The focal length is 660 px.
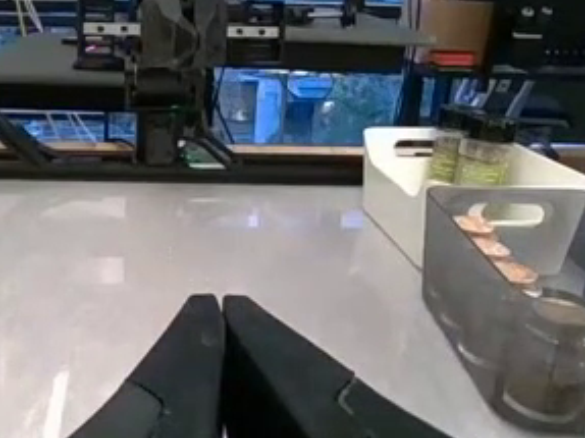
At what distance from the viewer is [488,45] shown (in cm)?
249.4

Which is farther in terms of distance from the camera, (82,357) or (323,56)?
(323,56)

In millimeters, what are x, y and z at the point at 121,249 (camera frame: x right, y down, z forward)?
(-153, 27, 573)

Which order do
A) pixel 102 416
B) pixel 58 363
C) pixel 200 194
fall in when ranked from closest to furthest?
pixel 102 416
pixel 58 363
pixel 200 194

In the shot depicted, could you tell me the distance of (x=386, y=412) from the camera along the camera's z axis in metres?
0.070

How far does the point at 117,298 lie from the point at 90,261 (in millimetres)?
72

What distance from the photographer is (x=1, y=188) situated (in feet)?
2.272

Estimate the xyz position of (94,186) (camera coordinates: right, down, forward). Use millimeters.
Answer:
(-226, -37, 728)

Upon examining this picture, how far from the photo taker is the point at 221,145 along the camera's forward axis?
809 mm

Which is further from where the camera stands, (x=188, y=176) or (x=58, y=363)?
(x=188, y=176)

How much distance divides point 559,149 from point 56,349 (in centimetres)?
391.9

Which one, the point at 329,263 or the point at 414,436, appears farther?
the point at 329,263

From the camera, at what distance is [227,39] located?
1.946 ft

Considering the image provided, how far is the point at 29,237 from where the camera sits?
57.6 centimetres

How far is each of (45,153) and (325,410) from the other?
73.5 centimetres

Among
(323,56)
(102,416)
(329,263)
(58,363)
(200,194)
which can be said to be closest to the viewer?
(102,416)

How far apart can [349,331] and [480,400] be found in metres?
0.097

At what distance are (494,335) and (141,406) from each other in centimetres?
37.6

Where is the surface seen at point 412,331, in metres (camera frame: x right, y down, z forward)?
(0.082, 0.080, 0.496)

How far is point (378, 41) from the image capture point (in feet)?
3.531

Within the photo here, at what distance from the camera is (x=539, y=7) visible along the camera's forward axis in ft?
7.870

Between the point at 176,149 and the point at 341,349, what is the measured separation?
1.275 feet

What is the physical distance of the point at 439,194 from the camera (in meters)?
0.542
